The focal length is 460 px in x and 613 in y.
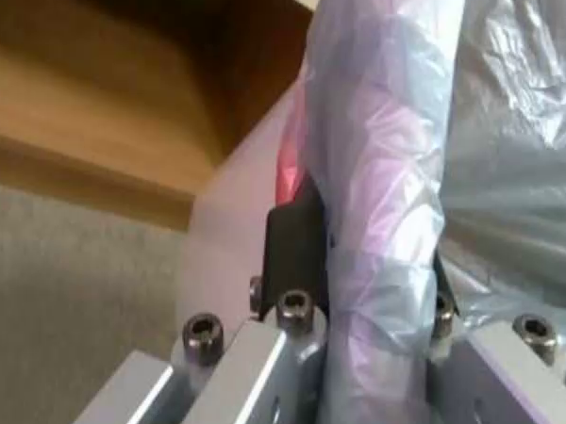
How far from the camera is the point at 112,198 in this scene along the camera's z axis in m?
0.504

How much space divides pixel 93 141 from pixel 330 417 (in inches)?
16.94

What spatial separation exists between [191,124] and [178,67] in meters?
0.075

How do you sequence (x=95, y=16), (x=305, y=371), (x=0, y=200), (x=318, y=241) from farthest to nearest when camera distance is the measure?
1. (x=95, y=16)
2. (x=0, y=200)
3. (x=318, y=241)
4. (x=305, y=371)

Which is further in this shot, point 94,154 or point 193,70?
point 193,70

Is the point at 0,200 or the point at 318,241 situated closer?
the point at 318,241

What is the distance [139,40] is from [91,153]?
165 mm

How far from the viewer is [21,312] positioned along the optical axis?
423 millimetres

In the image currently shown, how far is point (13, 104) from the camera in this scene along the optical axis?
0.432 metres

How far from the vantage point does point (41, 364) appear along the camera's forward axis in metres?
0.414

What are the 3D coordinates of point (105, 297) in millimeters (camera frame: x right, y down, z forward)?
(-180, 65, 475)

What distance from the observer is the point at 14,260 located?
439 mm

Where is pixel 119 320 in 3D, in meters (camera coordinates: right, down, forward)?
(-0.165, 0.082, 0.474)

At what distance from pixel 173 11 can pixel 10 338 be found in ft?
1.258

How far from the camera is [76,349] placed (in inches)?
17.23

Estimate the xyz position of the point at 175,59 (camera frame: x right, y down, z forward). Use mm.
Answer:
(-139, -149, 599)

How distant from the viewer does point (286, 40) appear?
0.521 metres

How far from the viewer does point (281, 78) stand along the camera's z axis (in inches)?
20.36

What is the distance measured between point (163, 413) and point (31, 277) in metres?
0.415

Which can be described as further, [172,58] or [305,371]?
[172,58]

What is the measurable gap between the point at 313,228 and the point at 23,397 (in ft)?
1.223

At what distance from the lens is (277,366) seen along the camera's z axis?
8.7cm

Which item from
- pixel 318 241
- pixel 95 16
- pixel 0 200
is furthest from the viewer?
pixel 95 16
